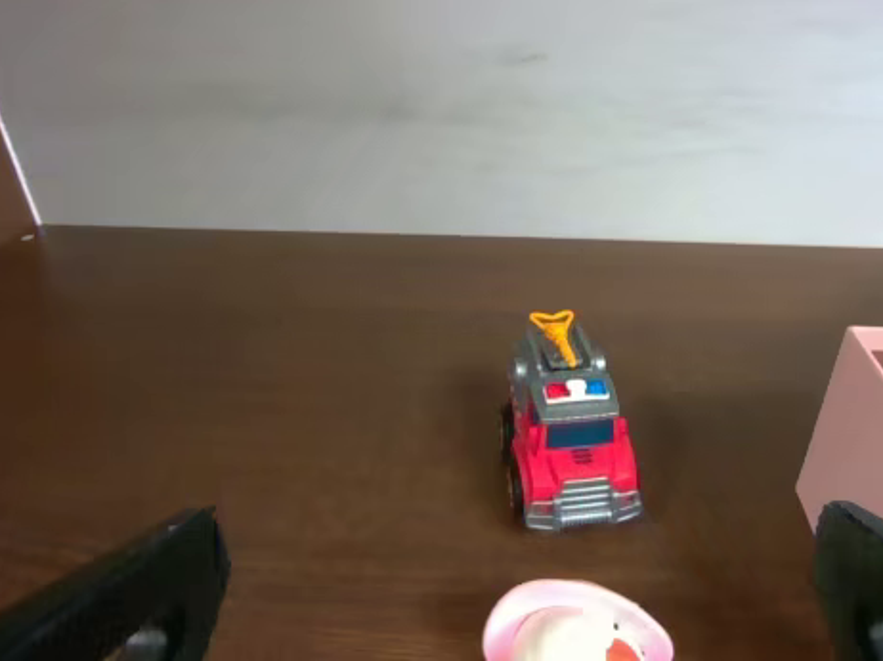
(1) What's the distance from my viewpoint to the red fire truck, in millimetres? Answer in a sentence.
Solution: The range from the camera to the red fire truck is 297mm.
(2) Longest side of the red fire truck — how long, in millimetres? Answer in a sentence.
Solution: Based on the photo, the length of the red fire truck is estimated at 112mm.
